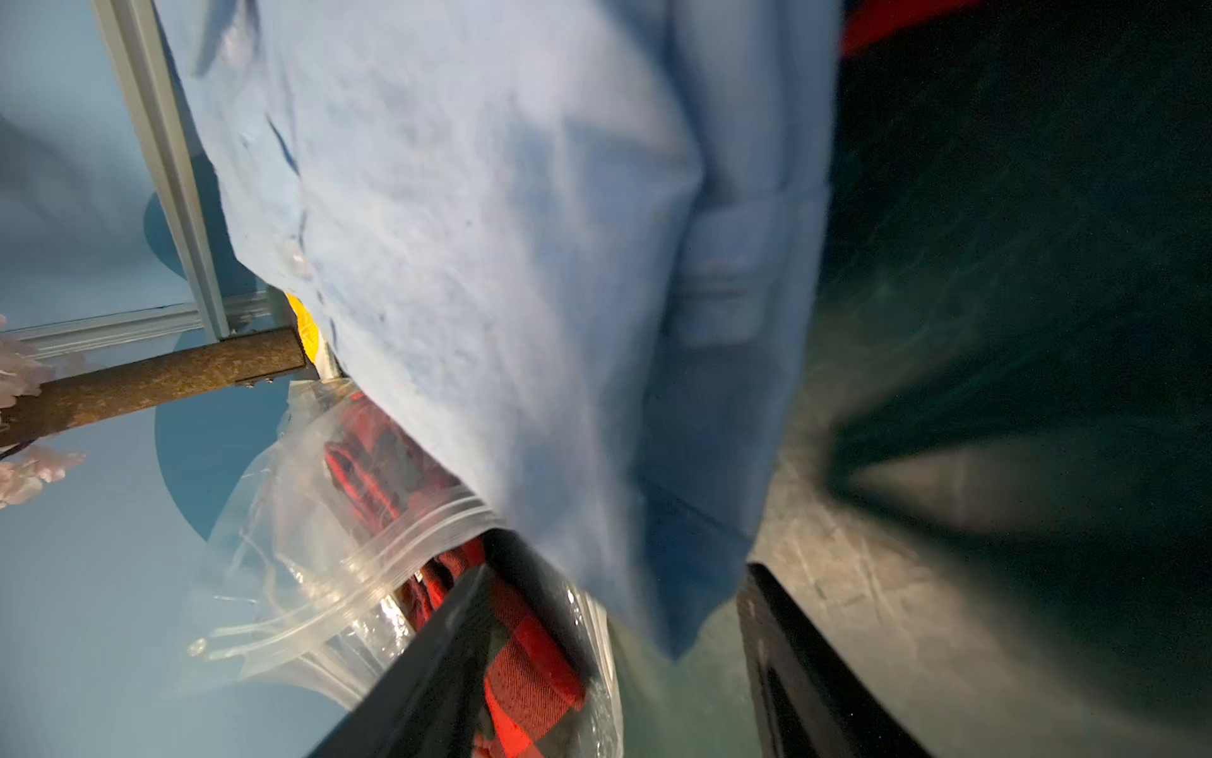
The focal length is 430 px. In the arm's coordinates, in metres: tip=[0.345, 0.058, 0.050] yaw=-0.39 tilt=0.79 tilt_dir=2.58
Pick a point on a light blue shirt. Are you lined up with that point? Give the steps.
Light blue shirt: pixel (492, 228)
Going straight down, the gripper lands at: (715, 513)
Error right in the image ≈ -0.008 m
Error up in the image ≈ 0.077 m
Image right, in the arm's axes = (cos(yaw), sin(yaw)) = (cos(-0.39), sin(-0.39)) = (0.925, -0.380)
Image up, in the arm's axes = (-sin(yaw), cos(yaw)) = (0.380, 0.925)
Move = error right × image right + error up × image up = -0.008 × (0.925, -0.380) + 0.077 × (0.380, 0.925) = (0.022, 0.074) m
Target = tip + move = (0.345, 0.058) + (0.022, 0.074) = (0.367, 0.132) m
Distance to move = √(0.022² + 0.074²) = 0.077 m
Lined up (within 0.02 m)? 0.077 ≥ 0.02, so no
